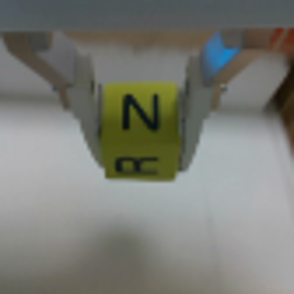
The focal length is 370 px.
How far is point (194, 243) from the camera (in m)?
0.248
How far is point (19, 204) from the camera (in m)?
0.250
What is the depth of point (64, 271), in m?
0.230
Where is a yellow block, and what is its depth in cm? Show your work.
Pixel: (141, 134)
Endpoints: (103, 133), (176, 133)
Apparent size = 176 - 103 = 73 px
Physical size ≈ 3.3 cm
Distance = focal length * physical size / apparent size = 370 * 3.3 / 73 = 16.7 cm
